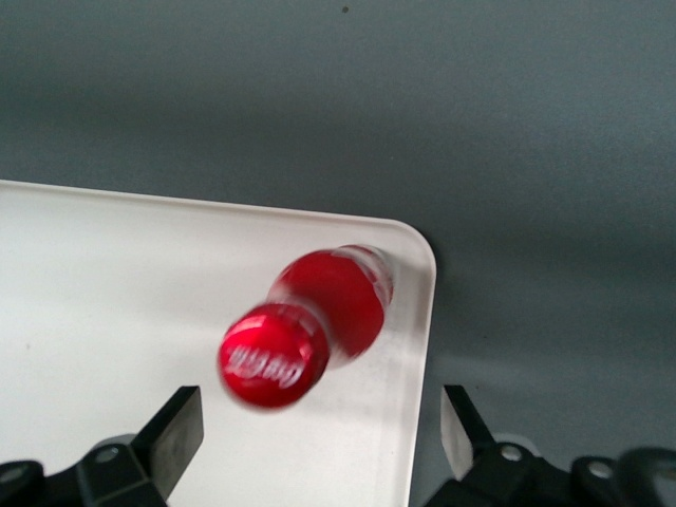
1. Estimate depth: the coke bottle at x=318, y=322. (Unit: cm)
about 14.9 cm
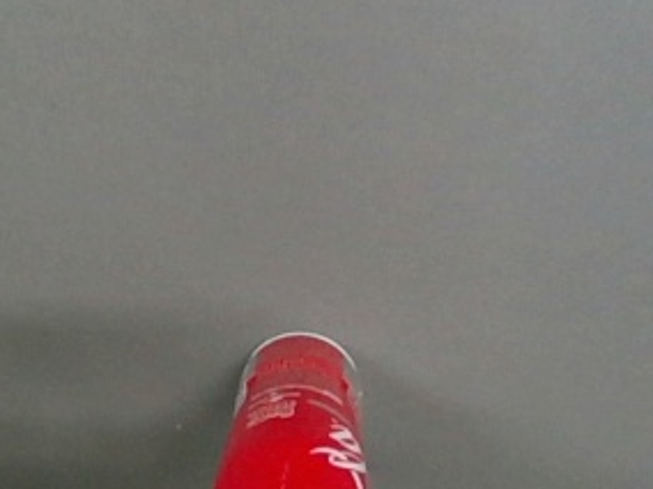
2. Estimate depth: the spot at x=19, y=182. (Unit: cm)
about 36.4 cm
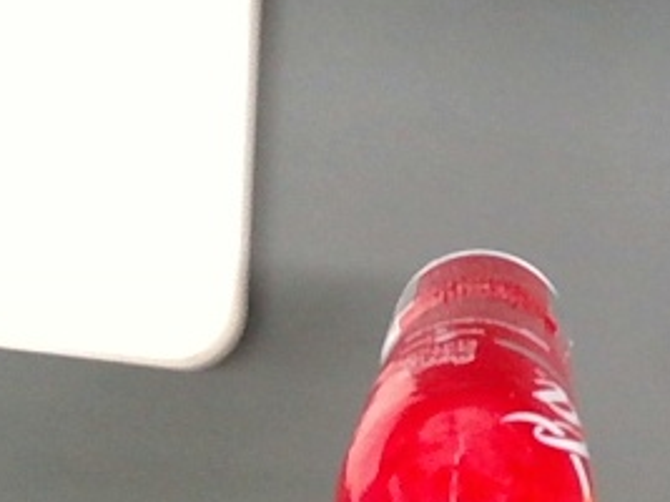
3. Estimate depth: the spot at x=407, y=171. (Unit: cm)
about 47.3 cm
